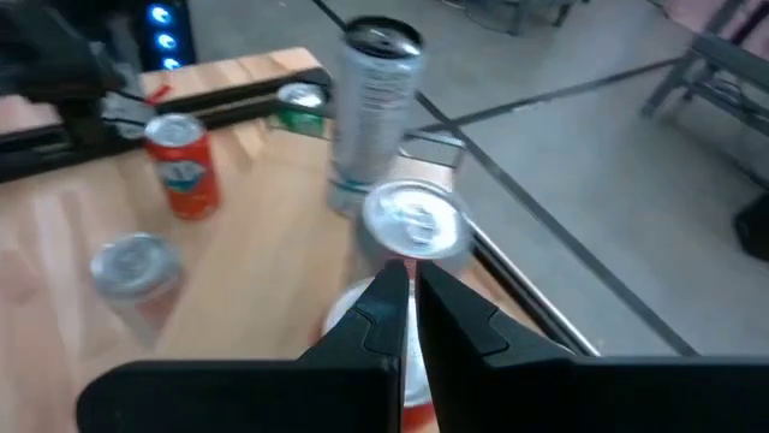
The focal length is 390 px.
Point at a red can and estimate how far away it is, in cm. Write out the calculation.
Position in the image: (174, 131)
Endpoints: (172, 113), (192, 218)
Size in pixels = sqrt((192 - 172)^2 + (218 - 113)^2) = 107 px
Actual size ≈ 12.5 cm
Distance from the camera = focal length * actual size / size in pixels = 390 * 12.5 / 107 = 45.6 cm
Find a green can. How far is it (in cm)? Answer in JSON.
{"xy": [297, 94], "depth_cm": 49.1}
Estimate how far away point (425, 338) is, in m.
0.092
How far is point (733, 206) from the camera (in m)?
2.060
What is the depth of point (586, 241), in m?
1.747
